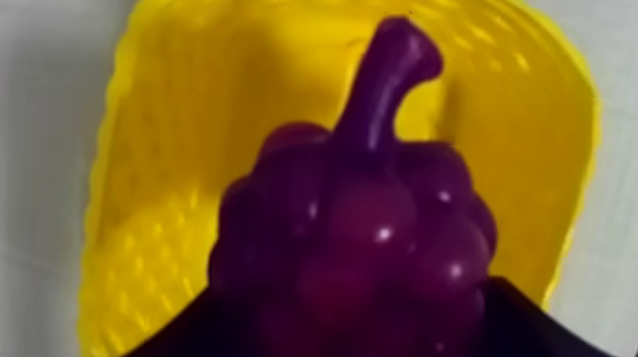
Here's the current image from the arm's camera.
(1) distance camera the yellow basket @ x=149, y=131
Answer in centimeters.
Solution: ~23.3 cm
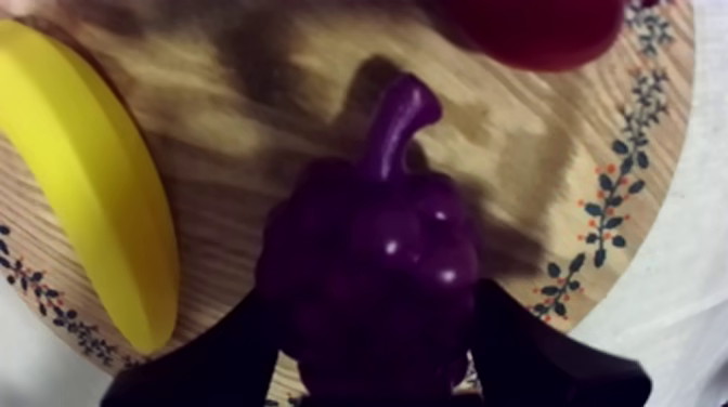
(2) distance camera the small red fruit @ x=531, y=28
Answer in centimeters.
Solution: ~8.9 cm
